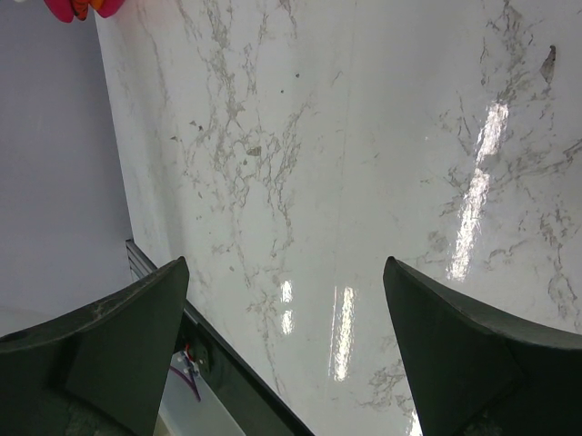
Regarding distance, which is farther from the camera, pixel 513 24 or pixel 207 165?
pixel 207 165

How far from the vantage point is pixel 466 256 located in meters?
0.206

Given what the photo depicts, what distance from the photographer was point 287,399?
1.379 ft

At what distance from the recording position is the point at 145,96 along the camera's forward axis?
0.521m

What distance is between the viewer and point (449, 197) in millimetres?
205

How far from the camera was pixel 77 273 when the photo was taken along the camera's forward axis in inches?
31.46

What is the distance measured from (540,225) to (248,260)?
29.3 centimetres

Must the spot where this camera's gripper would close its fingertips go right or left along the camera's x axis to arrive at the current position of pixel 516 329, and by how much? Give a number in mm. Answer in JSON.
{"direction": "right", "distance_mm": 51}

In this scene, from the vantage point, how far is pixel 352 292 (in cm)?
28.8

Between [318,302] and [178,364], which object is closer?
[318,302]

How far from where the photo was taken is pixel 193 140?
43.9cm

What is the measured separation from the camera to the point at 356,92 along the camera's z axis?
236 mm

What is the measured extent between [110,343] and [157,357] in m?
0.033

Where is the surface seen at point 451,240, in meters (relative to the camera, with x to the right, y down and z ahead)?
(0.096, 0.013, 0.211)

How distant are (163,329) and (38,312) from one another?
844mm

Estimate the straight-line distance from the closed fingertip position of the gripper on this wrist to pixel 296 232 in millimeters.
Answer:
177

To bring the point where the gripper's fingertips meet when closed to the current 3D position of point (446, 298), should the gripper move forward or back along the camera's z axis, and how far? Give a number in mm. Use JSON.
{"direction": "back", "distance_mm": 51}

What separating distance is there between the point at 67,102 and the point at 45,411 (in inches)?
29.96

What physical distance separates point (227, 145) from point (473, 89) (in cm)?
25.5

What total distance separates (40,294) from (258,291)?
622 millimetres

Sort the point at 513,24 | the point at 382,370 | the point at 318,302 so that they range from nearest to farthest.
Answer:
the point at 513,24
the point at 382,370
the point at 318,302

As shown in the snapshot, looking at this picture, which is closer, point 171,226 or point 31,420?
point 31,420

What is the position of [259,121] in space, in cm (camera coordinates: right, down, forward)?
(-2.7, -9.0, 32.6)

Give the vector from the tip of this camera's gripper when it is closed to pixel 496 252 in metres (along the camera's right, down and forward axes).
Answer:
(0.115, -0.002, 0.043)

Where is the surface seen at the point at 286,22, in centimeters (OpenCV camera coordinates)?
(-0.2, -15.0, 26.9)

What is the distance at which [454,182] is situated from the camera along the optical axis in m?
0.201

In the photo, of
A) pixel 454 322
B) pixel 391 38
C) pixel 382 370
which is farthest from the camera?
pixel 382 370
